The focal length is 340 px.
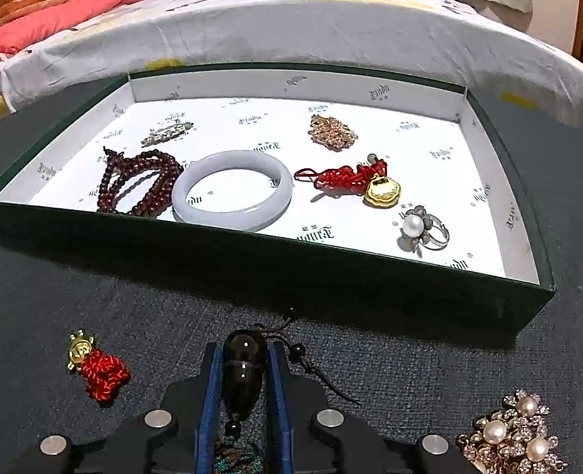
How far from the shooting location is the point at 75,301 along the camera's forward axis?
145 millimetres

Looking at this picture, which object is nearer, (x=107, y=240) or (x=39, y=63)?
(x=107, y=240)

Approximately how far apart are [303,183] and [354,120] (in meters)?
0.097

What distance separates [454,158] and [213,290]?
19.0 cm

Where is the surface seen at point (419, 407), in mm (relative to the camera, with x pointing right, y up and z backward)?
(50, -62, -110)

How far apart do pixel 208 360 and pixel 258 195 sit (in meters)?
0.112

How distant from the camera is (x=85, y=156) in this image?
0.805 ft

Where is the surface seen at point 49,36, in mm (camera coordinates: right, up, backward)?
(-841, 779, -856)

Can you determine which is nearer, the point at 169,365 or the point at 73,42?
the point at 169,365

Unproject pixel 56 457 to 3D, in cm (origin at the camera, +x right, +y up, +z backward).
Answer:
(-4.8, -4.5, -4.7)

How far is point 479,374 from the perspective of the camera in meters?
0.119

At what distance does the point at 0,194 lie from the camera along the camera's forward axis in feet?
0.581

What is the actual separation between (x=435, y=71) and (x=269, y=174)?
14.68 inches

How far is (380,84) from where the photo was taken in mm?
263

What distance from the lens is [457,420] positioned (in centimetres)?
10.6

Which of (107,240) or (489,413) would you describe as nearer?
(489,413)

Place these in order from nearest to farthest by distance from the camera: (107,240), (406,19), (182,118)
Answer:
(107,240)
(182,118)
(406,19)

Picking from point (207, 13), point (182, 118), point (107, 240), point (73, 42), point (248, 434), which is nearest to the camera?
point (248, 434)

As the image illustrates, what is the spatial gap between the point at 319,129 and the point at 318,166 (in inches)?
1.75

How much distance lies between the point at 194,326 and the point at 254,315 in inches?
1.03

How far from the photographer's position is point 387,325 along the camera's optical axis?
13.6 cm

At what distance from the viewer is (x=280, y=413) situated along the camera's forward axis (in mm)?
76

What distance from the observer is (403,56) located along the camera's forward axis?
42.4 cm
